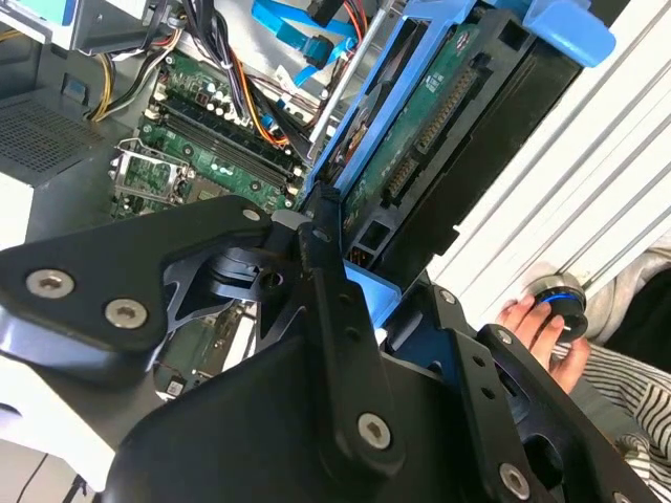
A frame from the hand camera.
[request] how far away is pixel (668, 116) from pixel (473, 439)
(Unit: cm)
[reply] 46 cm
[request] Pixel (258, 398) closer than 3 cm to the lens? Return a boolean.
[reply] false
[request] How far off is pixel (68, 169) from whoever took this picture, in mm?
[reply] 326 mm
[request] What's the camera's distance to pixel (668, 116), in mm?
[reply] 388 mm
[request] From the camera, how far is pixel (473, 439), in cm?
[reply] 7 cm
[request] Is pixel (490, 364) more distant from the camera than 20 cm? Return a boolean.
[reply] false
